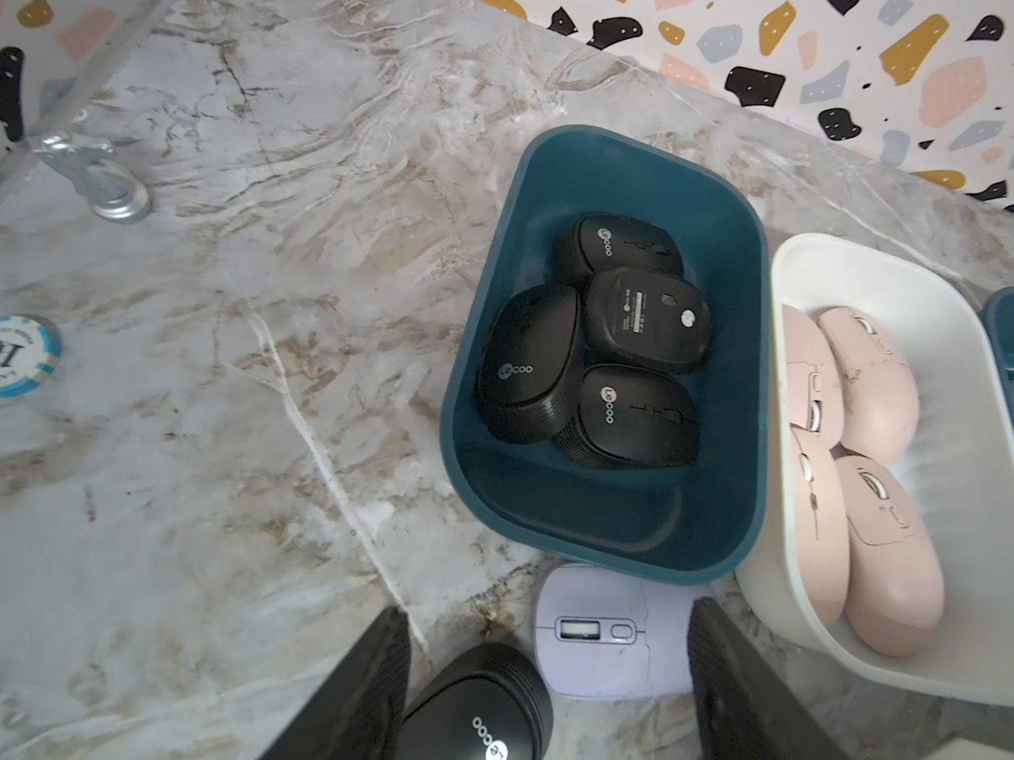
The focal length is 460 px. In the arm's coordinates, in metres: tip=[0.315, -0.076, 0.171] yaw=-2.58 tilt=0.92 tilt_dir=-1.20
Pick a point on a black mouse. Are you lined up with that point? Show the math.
Black mouse: at (474, 713)
Where the gripper would land if lowered vertically: (466, 607)
Offset right in the image ~ 0.004 m
Offset up in the image ~ -0.039 m
Image right, in the arm's axes = (cos(yaw), sin(yaw)) = (cos(-2.58), sin(-2.58)) = (-0.846, -0.533)
Image up, in the arm's axes = (-sin(yaw), cos(yaw)) = (0.533, -0.846)
Move = offset right * image right + offset up * image up = 0.004 * (-0.846, -0.533) + (-0.039) * (0.533, -0.846) = (-0.024, 0.031) m
New position = tip + move = (0.315, -0.076) + (-0.024, 0.031) = (0.291, -0.045) m
Distance to move = sqrt((-0.024)**2 + 0.031**2) = 0.039 m
Lined up (within 0.02 m)? 0.039 >= 0.02, so no
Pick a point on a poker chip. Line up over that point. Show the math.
Poker chip: at (4, 355)
Where the gripper would land if lowered vertically: (466, 607)
Offset right in the image ~ -0.238 m
Offset up in the image ~ 0.111 m
Image right, in the arm's axes = (cos(yaw), sin(yaw)) = (cos(-2.58), sin(-2.58)) = (-0.846, -0.533)
Image up, in the arm's axes = (-sin(yaw), cos(yaw)) = (0.533, -0.846)
Move = offset right * image right + offset up * image up = -0.238 * (-0.846, -0.533) + 0.111 * (0.533, -0.846) = (0.261, 0.033) m
New position = tip + move = (0.315, -0.076) + (0.261, 0.033) = (0.576, -0.043) m
Distance to move = sqrt(0.261**2 + 0.033**2) = 0.263 m
Lined up before the move (within 0.02 m)? 0.263 >= 0.02, so no
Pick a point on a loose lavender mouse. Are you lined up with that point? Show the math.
Loose lavender mouse: at (610, 635)
Where the gripper would land if lowered vertically: (466, 607)
Offset right in the image ~ 0.066 m
Offset up in the image ~ -0.012 m
Image right, in the arm's axes = (cos(yaw), sin(yaw)) = (cos(-2.58), sin(-2.58)) = (-0.846, -0.533)
Image up, in the arm's axes = (-sin(yaw), cos(yaw)) = (0.533, -0.846)
Move = offset right * image right + offset up * image up = 0.066 * (-0.846, -0.533) + (-0.012) * (0.533, -0.846) = (-0.062, -0.025) m
New position = tip + move = (0.315, -0.076) + (-0.062, -0.025) = (0.253, -0.101) m
Distance to move = sqrt((-0.062)**2 + (-0.025)**2) = 0.067 m
Lined up (within 0.02 m)? 0.067 >= 0.02, so no
